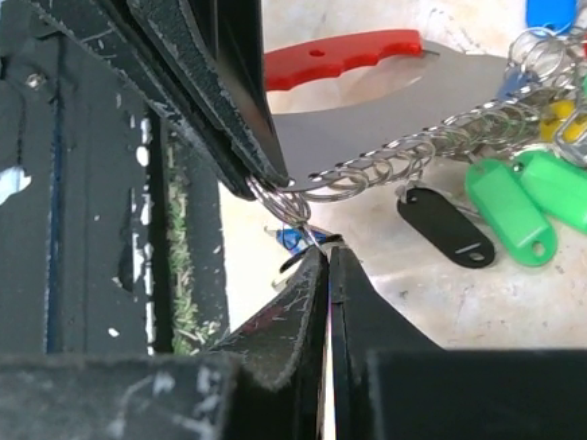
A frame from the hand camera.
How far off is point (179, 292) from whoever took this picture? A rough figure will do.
Point (179, 292) sits about 0.29 metres away.
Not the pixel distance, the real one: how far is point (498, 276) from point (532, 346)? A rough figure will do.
About 0.03 metres, straight-line.
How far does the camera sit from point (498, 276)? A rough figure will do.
0.21 metres.
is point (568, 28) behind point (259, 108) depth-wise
Yes.
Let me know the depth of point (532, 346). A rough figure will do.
That's 0.20 metres.
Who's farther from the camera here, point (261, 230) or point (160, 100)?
It's point (261, 230).
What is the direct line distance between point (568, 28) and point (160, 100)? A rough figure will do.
Somewhere around 0.19 metres.
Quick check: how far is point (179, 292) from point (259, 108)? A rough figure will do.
It comes to 0.17 metres.
